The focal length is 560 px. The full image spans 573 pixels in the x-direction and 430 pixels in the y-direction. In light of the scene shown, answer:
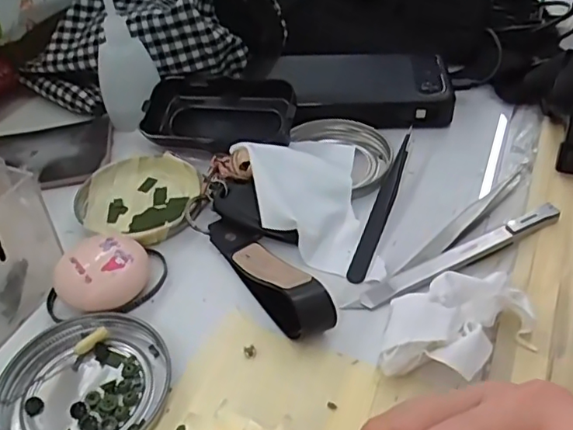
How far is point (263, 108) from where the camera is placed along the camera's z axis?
40.1cm

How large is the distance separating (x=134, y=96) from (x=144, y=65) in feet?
0.081

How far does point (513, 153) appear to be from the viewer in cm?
38.5

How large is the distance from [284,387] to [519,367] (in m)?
0.111

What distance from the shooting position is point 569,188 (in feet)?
1.134

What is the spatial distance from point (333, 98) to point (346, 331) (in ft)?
0.604

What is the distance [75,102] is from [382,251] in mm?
271

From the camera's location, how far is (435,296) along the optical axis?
273mm

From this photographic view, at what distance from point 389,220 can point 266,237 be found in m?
0.077

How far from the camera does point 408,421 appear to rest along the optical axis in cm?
15.3

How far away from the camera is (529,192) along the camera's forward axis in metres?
0.348

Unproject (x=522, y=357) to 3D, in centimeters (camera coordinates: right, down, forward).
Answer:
(11.2, 6.7, 26.6)

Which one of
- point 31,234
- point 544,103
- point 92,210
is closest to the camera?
point 31,234

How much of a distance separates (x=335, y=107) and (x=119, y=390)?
0.238m

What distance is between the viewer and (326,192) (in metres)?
0.346

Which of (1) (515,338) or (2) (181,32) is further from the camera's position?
(2) (181,32)

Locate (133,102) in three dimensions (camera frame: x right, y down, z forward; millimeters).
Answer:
(-111, -81, 405)

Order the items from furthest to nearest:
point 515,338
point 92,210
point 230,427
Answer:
point 92,210
point 515,338
point 230,427

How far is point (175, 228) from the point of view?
33.8 centimetres

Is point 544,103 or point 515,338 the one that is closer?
point 515,338

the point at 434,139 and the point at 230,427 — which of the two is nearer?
the point at 230,427

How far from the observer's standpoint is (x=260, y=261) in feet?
1.015

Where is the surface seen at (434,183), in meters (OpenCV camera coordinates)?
(0.097, -0.021, 0.368)
